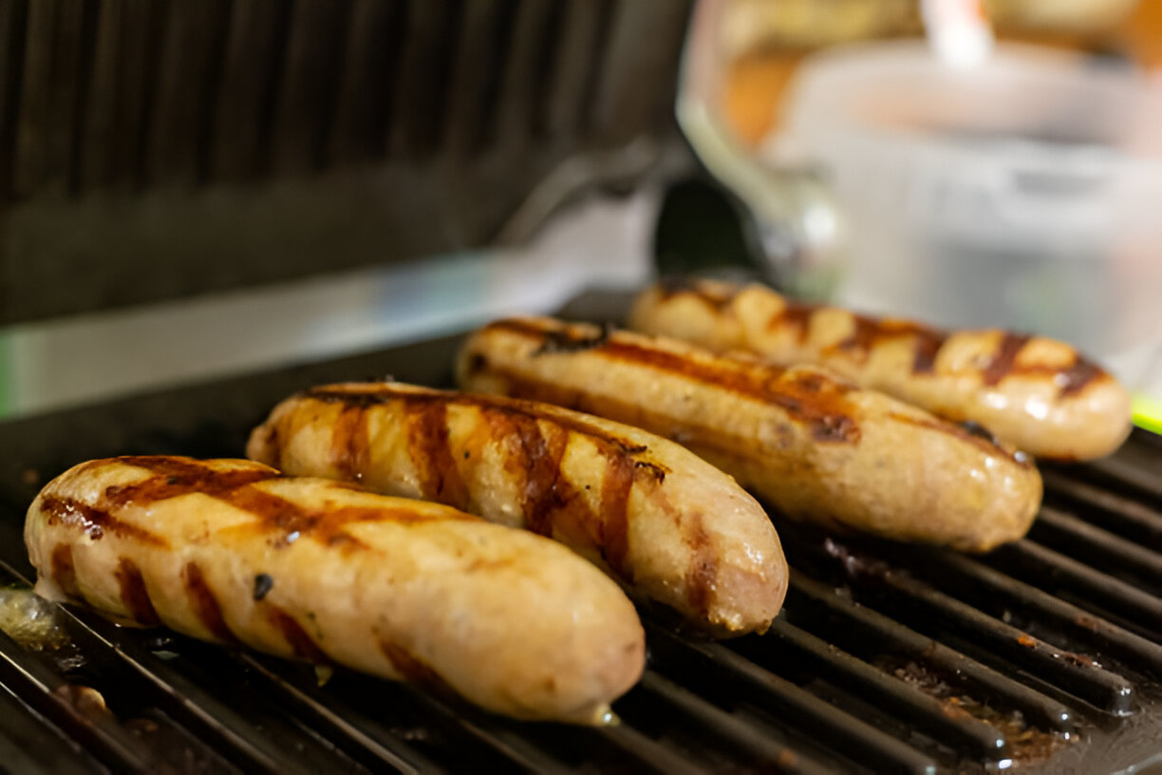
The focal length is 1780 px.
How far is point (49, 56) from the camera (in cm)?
42.0
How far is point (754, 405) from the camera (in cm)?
37.5
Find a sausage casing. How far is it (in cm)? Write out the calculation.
Position in the image: (341, 582)
Edges: (29, 508), (643, 652)
Span in pixels = √((643 − 29)² + (652 − 508)²) = 631 px
Actual span ≈ 11.0 cm
Distance = focal length × actual span / span in pixels = 1780 × 11.0 / 631 = 31.0 cm
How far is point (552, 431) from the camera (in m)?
0.344
